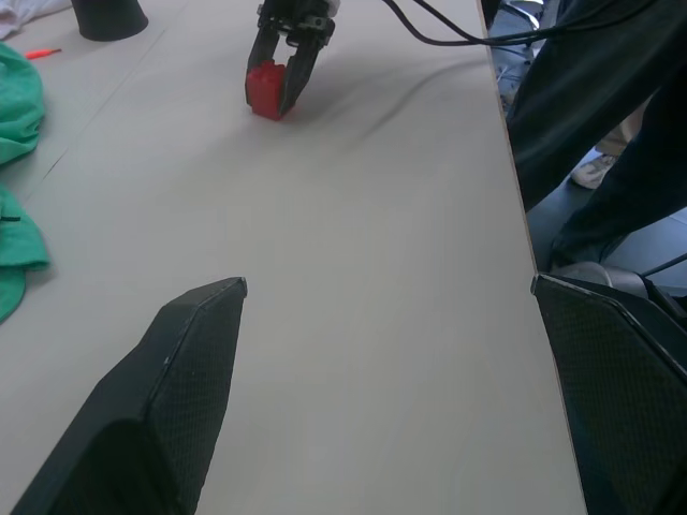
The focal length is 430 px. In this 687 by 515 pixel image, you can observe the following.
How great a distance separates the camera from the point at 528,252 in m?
0.282

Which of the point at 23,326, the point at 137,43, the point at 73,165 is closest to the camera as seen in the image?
the point at 23,326

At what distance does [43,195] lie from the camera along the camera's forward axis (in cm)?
31.8

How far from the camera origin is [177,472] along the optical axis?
6.2 cm

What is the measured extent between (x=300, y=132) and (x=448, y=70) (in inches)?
6.51

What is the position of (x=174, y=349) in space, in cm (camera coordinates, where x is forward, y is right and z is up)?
(6.5, -2.6, -1.4)

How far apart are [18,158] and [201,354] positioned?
385mm

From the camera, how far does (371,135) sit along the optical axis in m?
0.352

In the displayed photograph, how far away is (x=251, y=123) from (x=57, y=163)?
16.3 centimetres

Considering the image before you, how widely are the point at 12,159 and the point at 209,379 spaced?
386mm

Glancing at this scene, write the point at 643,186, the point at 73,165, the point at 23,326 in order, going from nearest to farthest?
the point at 23,326, the point at 73,165, the point at 643,186

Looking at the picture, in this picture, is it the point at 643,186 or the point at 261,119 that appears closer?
the point at 261,119

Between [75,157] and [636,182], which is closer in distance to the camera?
[75,157]

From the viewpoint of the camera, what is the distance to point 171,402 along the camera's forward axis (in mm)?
61

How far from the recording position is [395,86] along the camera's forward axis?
0.392 meters

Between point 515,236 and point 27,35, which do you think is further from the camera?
point 27,35

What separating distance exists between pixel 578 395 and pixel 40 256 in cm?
30.4

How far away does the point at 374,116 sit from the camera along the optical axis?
1.204 feet

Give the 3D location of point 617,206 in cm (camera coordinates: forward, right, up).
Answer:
(91.1, 59.6, 11.5)

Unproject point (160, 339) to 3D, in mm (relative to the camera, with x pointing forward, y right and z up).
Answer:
(67, -29, -13)

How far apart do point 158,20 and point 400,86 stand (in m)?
0.328

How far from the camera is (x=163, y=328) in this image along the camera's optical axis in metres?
0.070

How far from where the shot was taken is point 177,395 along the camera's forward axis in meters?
0.063
